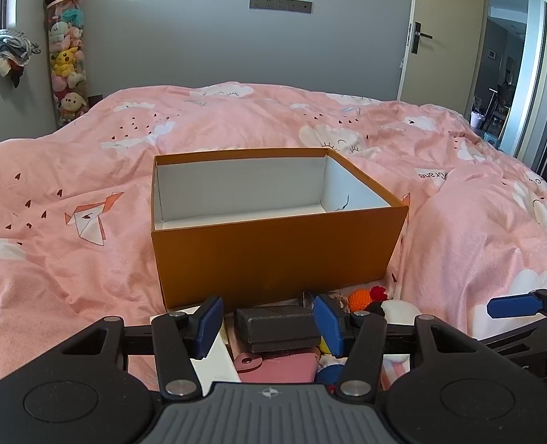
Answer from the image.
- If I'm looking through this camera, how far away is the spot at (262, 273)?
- 31.5 centimeters.
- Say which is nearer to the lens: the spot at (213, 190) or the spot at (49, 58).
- The spot at (213, 190).
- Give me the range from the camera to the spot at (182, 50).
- 170.0 centimeters.
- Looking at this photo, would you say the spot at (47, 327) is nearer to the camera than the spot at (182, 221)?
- Yep.
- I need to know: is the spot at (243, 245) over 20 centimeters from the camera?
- Yep.
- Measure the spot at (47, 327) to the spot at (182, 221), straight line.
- 29.6 centimeters.
